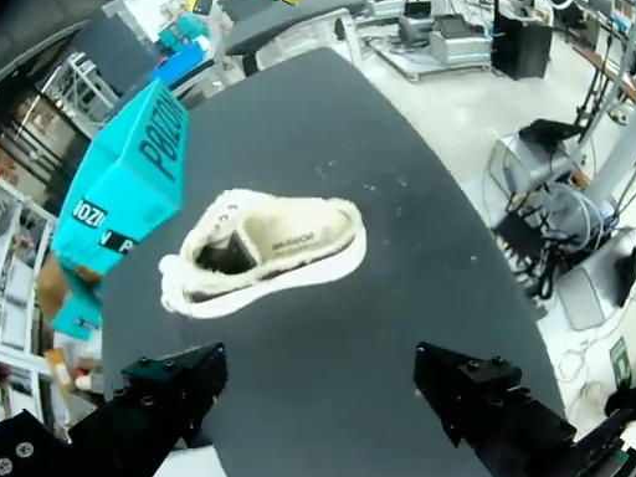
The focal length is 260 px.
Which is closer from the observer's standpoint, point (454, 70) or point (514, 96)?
point (514, 96)

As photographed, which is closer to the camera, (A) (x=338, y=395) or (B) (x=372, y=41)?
(A) (x=338, y=395)

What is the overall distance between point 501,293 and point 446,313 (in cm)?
6.5

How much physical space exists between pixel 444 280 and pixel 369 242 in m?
0.09

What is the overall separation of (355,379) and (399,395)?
0.05 metres

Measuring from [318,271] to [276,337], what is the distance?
88 mm

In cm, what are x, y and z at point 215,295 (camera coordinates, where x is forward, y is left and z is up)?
(27.4, 11.5, -6.2)

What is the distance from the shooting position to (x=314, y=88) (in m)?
0.48

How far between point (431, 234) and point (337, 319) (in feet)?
0.45

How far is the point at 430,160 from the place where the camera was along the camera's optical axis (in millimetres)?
314

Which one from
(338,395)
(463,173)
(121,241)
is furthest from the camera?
(463,173)

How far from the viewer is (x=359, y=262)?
0.923 ft

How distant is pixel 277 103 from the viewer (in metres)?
0.49

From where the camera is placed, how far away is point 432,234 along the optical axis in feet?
0.89

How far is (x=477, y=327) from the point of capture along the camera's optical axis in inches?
8.36

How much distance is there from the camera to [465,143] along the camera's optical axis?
116.8 cm

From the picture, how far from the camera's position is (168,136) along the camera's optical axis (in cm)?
47.1

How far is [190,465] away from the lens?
180 mm

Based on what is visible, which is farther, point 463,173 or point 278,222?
point 463,173

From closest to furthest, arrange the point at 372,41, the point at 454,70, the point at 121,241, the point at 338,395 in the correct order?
the point at 338,395 < the point at 121,241 < the point at 454,70 < the point at 372,41

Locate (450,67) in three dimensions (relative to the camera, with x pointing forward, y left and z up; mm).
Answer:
(1421, -938, 1250)

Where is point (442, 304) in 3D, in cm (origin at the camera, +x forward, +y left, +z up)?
(23.4, -12.4, -6.4)

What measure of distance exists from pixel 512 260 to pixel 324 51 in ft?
3.02
